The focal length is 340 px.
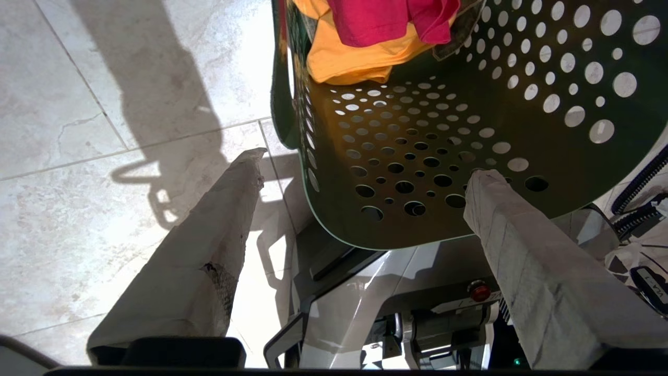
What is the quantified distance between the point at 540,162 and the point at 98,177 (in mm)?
631

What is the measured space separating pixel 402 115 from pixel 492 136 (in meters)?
0.10

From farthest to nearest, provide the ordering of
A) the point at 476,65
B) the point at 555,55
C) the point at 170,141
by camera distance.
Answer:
the point at 170,141 > the point at 476,65 > the point at 555,55

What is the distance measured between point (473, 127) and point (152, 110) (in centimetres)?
44.9

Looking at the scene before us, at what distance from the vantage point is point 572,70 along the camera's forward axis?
0.30 m

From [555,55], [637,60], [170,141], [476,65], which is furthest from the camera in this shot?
[170,141]

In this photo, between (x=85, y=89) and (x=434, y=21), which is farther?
(x=85, y=89)

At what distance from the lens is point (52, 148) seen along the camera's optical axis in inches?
20.49

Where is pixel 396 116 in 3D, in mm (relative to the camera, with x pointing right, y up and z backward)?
(72, 85, -389)

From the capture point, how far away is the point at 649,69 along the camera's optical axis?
0.23 metres

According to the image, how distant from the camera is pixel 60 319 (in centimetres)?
73.6

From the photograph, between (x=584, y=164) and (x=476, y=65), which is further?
(x=476, y=65)

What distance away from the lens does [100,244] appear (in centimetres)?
63.9

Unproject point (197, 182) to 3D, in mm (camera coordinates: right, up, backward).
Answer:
(-239, 13, -592)

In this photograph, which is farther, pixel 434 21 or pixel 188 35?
pixel 188 35

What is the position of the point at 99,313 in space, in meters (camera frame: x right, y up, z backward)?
(-0.518, -0.273, -0.742)

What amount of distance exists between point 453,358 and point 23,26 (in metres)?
0.80

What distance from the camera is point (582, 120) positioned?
0.29 metres

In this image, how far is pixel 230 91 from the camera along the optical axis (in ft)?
1.68

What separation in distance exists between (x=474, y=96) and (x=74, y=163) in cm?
60.0

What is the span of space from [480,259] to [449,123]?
17.6cm

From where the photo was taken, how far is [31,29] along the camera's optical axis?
419 millimetres

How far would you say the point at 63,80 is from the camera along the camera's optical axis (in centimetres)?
46.0
